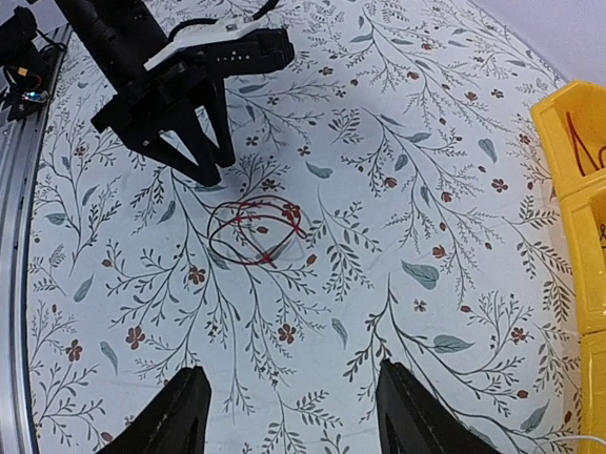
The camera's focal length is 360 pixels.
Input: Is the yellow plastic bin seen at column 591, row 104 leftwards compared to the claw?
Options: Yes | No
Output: No
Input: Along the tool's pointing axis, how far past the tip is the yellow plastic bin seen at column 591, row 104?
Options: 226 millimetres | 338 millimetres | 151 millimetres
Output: 226 millimetres
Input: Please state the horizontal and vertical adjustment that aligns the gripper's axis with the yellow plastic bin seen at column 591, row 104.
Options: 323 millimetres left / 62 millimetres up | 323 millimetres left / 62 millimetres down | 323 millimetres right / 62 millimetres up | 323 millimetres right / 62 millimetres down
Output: 323 millimetres right / 62 millimetres up
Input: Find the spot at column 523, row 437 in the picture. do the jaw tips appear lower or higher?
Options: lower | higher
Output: higher
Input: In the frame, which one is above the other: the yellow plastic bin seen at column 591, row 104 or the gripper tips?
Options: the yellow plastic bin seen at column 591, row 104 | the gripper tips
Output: the yellow plastic bin seen at column 591, row 104
